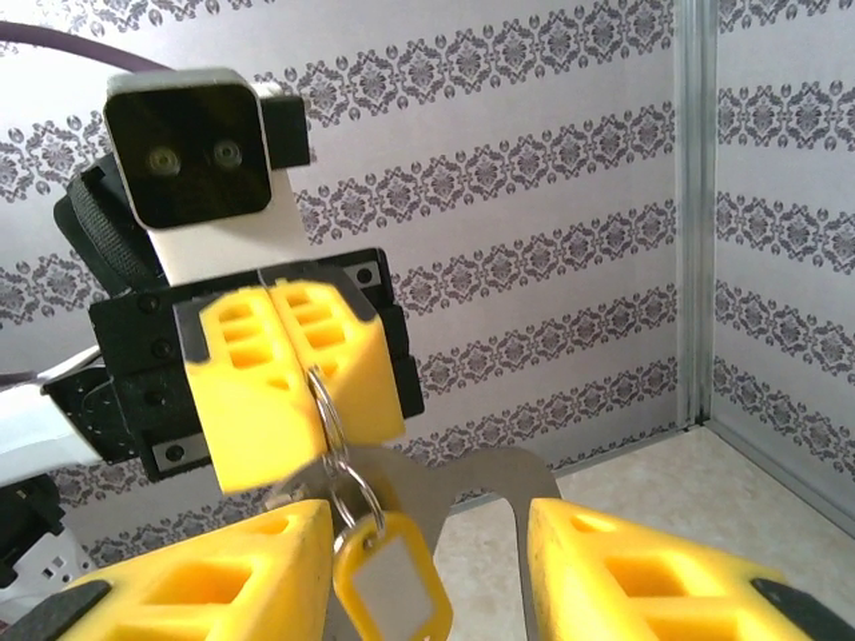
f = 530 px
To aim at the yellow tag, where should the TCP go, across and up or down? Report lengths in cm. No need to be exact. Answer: 1 cm left and 2 cm down
